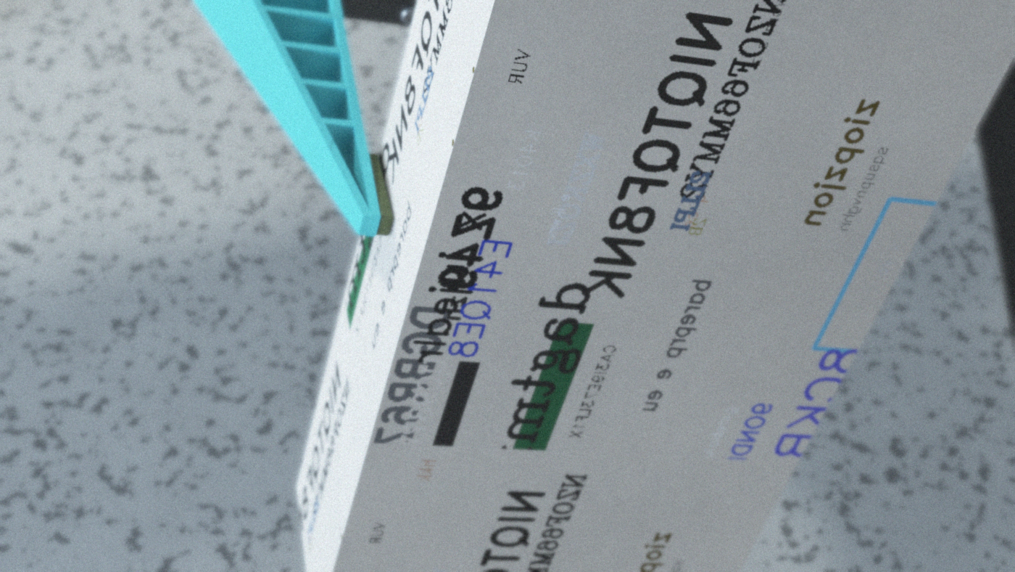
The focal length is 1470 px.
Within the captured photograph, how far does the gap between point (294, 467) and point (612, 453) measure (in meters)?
0.205

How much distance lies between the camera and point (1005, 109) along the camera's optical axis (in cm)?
163.7

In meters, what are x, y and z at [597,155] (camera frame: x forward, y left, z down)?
(0.225, -0.014, -0.020)

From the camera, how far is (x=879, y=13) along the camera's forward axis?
0.716 feet

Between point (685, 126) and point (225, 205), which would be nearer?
point (685, 126)

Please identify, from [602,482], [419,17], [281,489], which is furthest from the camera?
[281,489]

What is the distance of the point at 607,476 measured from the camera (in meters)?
0.274

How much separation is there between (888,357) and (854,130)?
26.7cm

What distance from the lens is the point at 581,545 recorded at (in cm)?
28.5

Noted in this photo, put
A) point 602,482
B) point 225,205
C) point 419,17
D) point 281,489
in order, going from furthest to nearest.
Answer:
point 225,205 → point 281,489 → point 602,482 → point 419,17

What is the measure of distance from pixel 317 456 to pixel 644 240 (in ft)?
0.312

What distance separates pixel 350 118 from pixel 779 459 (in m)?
0.103

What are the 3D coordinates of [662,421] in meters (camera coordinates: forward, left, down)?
(0.267, -0.028, 0.025)

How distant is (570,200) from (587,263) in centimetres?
1.4

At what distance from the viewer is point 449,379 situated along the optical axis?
25.0 cm

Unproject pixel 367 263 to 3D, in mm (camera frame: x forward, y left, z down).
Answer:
(268, 26, -4)

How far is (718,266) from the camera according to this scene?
0.245 m

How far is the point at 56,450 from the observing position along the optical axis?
0.459m

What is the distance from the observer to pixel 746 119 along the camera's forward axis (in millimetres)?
226

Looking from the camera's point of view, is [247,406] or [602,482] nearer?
[602,482]

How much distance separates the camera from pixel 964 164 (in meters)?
0.548

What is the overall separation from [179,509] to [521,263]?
0.242 meters

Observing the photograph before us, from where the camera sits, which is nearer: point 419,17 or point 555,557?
point 419,17
